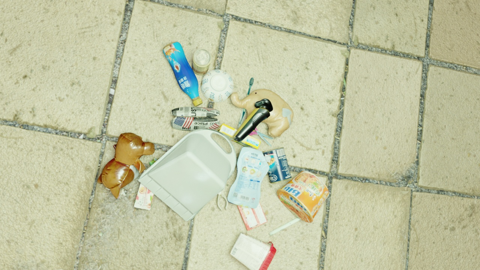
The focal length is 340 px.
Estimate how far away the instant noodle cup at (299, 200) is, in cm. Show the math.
Opposite edges: (277, 190), (313, 220)
Physical size ≈ 15.4 cm
Apparent size = sqrt((313 - 277)^2 + (220 - 190)^2) = 47 px
Depth = focal length * physical size / apparent size = 340 * 15.4 / 47 = 111.4 cm
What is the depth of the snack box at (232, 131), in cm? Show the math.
Opposite edges: (218, 127), (259, 146)
Physical size ≈ 14.8 cm
Apparent size = sqrt((259 - 218)^2 + (146 - 127)^2) = 45 px
Depth = focal length * physical size / apparent size = 340 * 14.8 / 45 = 111.8 cm
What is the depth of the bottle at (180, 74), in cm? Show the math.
Opposite edges: (169, 43), (199, 105)
Physical size ≈ 22.7 cm
Apparent size = sqrt((199 - 169)^2 + (105 - 43)^2) = 69 px
Depth = focal length * physical size / apparent size = 340 * 22.7 / 69 = 111.9 cm
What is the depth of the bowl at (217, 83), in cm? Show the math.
Opposite edges: (216, 69), (216, 102)
Physical size ≈ 11.2 cm
Apparent size = 102 - 69 = 33 px
Depth = focal length * physical size / apparent size = 340 * 11.2 / 33 = 115.4 cm
